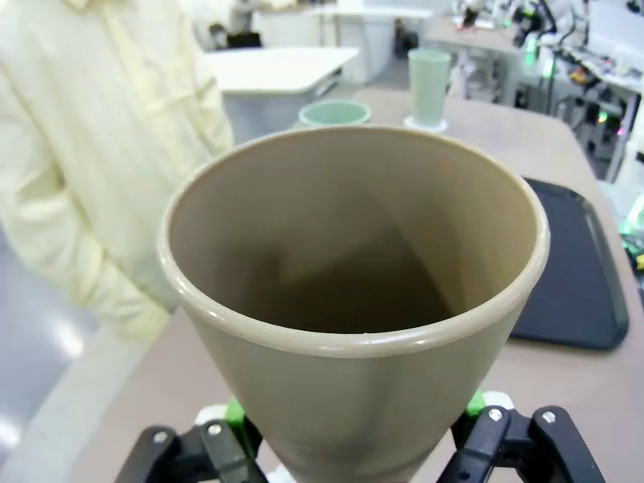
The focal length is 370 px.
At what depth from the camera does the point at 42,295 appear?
1.634 metres

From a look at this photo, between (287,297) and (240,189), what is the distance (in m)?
0.046

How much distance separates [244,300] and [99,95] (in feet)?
1.605

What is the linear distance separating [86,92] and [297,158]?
1.572ft

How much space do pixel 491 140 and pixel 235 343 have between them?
781 millimetres

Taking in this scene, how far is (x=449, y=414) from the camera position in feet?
0.259

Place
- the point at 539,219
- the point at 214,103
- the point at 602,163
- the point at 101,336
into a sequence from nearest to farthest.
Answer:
the point at 539,219
the point at 214,103
the point at 101,336
the point at 602,163

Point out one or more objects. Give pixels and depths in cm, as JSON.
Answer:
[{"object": "tan cup", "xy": [352, 303], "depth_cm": 14.4}]

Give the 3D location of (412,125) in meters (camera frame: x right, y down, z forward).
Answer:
(0.196, -0.263, 0.750)

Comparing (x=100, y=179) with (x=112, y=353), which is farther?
(x=112, y=353)

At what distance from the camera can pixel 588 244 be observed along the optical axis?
17.77 inches

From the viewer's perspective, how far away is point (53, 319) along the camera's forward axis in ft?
4.938

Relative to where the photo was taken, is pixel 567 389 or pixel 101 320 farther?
pixel 101 320

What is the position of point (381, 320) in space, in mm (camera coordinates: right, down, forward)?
(24, 30, 146)

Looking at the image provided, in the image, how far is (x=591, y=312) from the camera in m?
0.363

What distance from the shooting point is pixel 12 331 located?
144.3 cm

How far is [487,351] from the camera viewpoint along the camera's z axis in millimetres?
67

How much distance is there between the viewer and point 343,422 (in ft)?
0.229
